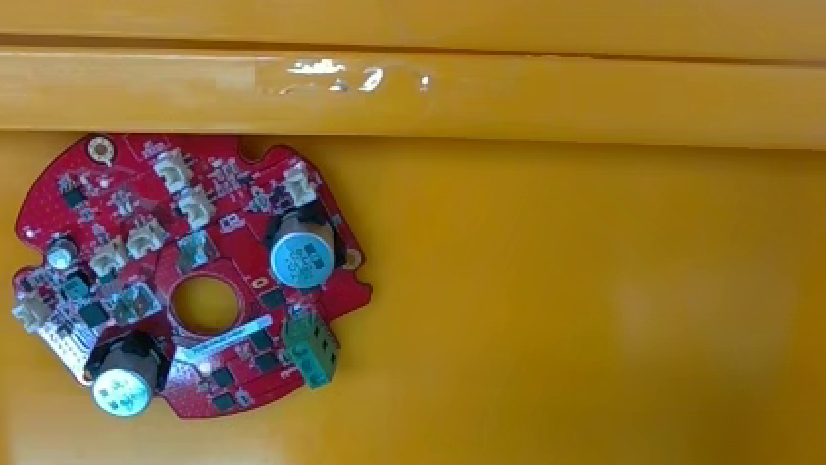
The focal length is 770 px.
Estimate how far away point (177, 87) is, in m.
0.139
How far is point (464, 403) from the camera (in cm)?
23.5
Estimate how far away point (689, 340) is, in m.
0.228
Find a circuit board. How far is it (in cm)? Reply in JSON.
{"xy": [114, 238], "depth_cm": 20.3}
